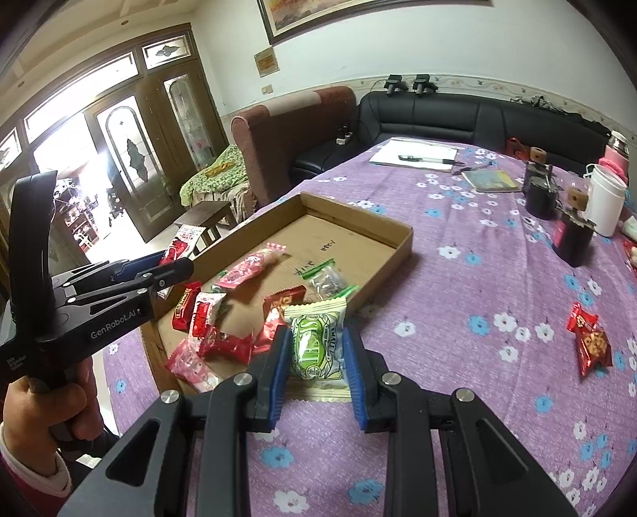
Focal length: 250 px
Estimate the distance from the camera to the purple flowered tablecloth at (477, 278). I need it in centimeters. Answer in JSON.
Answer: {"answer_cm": 22.8}
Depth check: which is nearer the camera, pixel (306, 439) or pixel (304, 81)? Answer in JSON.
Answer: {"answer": "pixel (306, 439)"}
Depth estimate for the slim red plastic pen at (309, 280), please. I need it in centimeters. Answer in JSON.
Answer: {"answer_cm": null}
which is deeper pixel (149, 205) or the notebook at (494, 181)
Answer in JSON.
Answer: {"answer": "pixel (149, 205)"}
